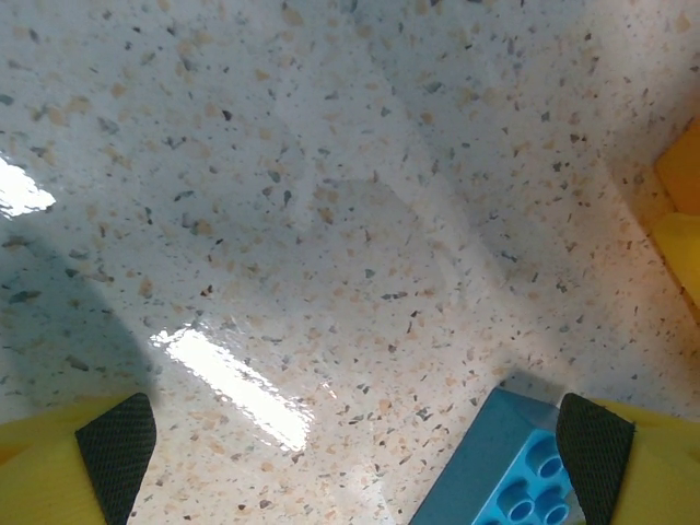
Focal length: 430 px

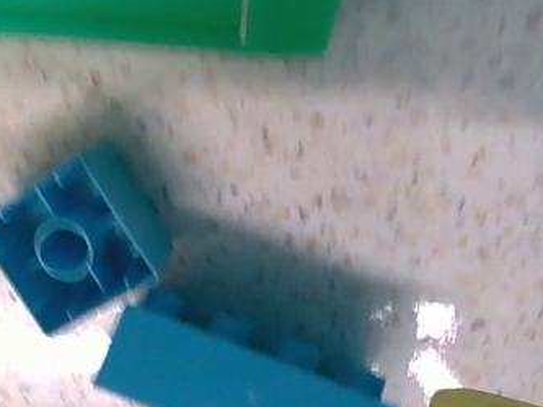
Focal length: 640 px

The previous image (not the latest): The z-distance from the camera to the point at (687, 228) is 11.7 cm.
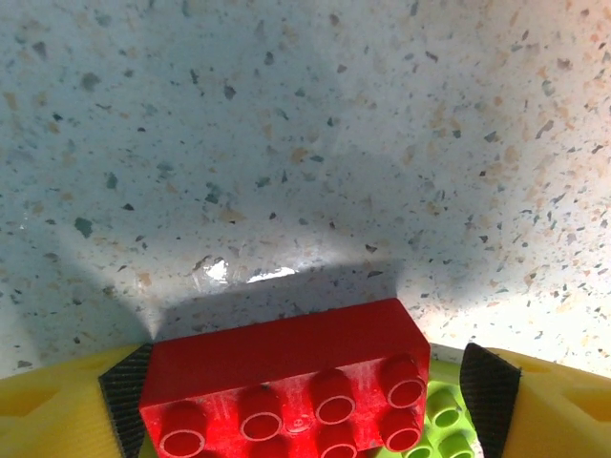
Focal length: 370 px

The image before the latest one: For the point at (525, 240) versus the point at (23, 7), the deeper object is the point at (525, 240).
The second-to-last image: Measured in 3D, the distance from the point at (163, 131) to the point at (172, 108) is 0.6 cm.
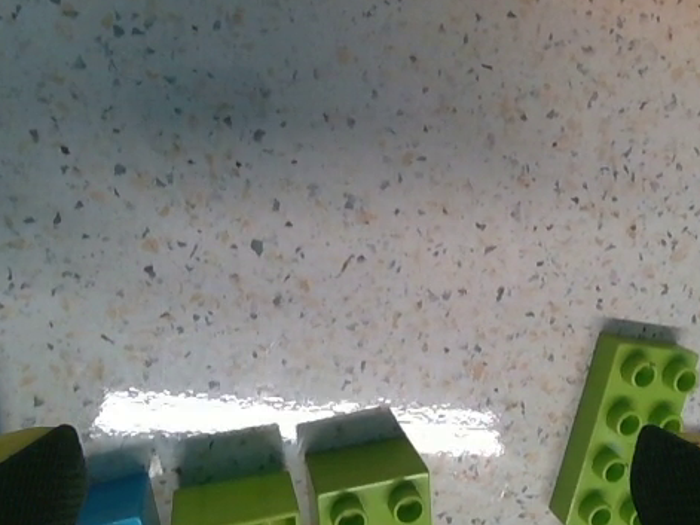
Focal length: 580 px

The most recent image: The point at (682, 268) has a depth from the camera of 18.6 cm.
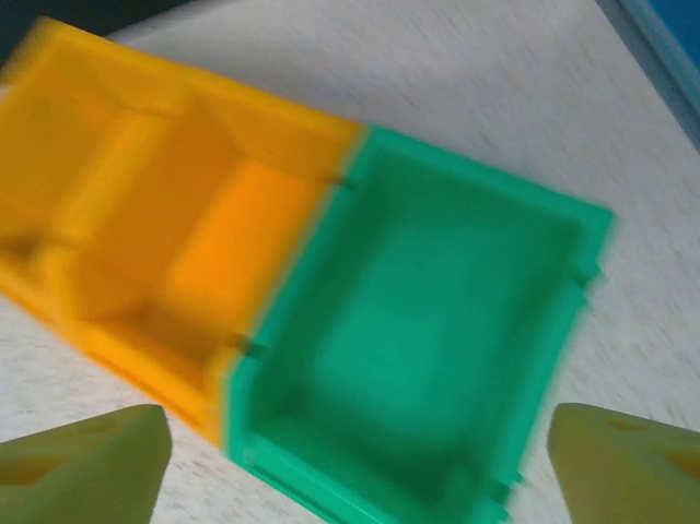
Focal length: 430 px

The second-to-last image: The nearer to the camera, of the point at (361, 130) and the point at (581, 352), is the point at (361, 130).
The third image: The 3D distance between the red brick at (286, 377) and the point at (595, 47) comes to 9.7 cm.
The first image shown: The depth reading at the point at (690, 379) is 16.7 cm.
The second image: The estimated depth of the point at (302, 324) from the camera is 16.5 cm.
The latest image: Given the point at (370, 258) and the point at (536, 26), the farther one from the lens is the point at (536, 26).
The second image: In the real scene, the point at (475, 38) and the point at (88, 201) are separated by 9.3 cm, point to point.
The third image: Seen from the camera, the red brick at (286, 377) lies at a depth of 7.9 cm.
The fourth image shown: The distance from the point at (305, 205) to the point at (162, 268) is 4.0 cm.
